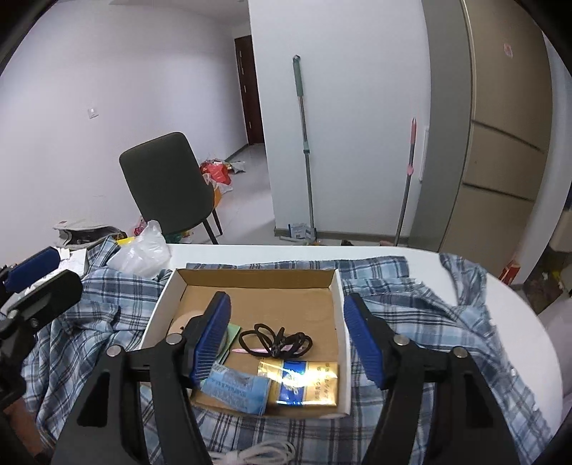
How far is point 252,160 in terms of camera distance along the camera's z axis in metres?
3.173

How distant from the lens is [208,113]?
252.1 centimetres

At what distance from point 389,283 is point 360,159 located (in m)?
1.030

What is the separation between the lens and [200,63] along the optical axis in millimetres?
2060

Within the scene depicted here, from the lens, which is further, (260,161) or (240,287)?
(260,161)

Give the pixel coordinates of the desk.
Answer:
(518, 322)

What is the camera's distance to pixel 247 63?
9.418 feet

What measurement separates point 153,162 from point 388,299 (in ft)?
3.257

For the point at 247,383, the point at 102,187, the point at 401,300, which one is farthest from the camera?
the point at 102,187

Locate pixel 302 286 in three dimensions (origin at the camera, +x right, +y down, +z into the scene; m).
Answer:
(0.025, 0.067, 0.306)

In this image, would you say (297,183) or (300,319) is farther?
(297,183)

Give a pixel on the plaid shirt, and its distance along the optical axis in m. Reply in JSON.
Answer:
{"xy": [429, 322], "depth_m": 0.214}

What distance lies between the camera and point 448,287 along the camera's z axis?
28.5 centimetres

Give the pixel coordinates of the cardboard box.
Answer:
[340,323]

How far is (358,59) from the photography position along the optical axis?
2.618ft

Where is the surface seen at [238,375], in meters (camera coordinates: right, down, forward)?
(-0.047, 0.137, 0.188)

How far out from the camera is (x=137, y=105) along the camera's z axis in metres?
1.386

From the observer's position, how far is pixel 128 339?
248 millimetres

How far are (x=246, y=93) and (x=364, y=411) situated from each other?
4.209m

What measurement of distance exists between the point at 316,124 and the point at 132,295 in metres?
1.155
